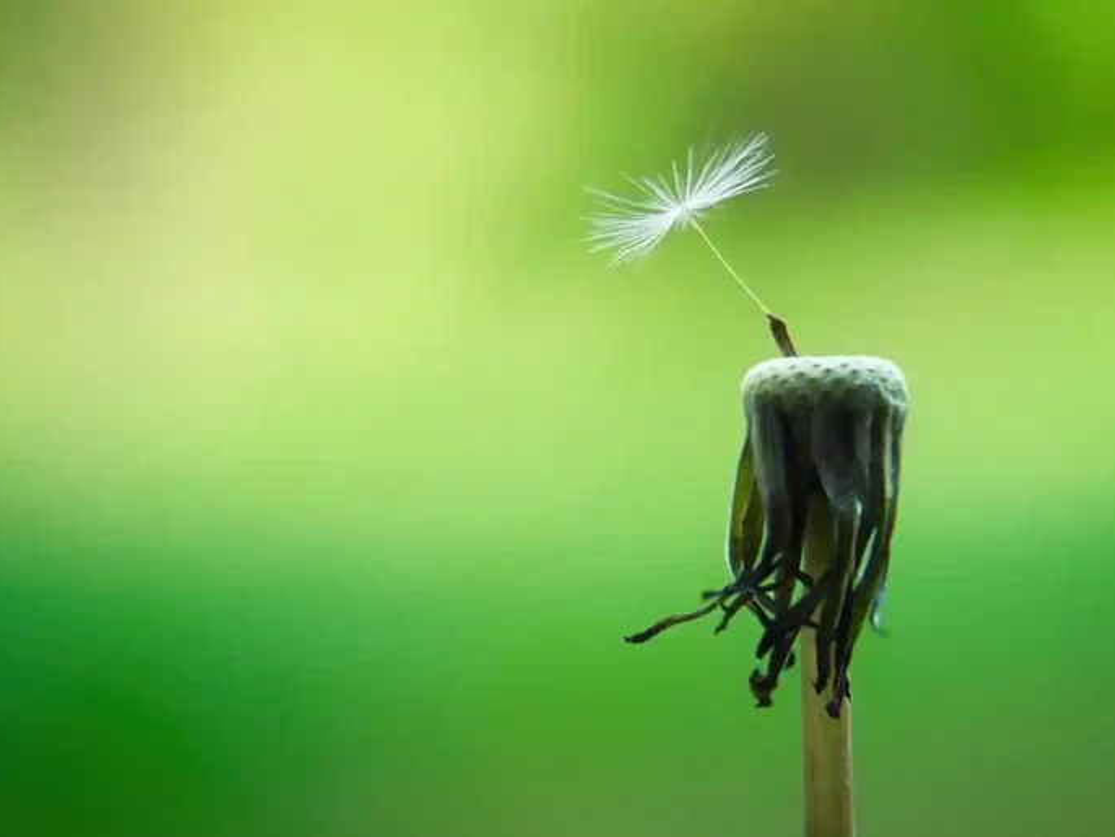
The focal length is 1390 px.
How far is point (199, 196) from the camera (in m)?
0.089
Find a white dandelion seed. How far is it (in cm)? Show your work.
Location: (679, 204)
Endpoints: (591, 245), (770, 162)
Apparent span = √((770 − 591)² + (245 − 162)²) = 197 px
Real span ≈ 1.2 cm
Distance = focal length × real span / apparent span = 1390 × 1.2 / 197 = 8.5 cm
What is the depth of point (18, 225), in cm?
9.1
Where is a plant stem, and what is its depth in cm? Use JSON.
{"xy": [826, 788], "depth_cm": 6.7}
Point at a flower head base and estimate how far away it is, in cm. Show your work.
Location: (811, 513)
Endpoints: (770, 704), (837, 359)
Apparent span = √((837 − 770)² + (704 − 359)²) = 351 px
Real span ≈ 1.6 cm
Distance = focal length × real span / apparent span = 1390 × 1.6 / 351 = 6.3 cm
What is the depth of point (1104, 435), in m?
0.083
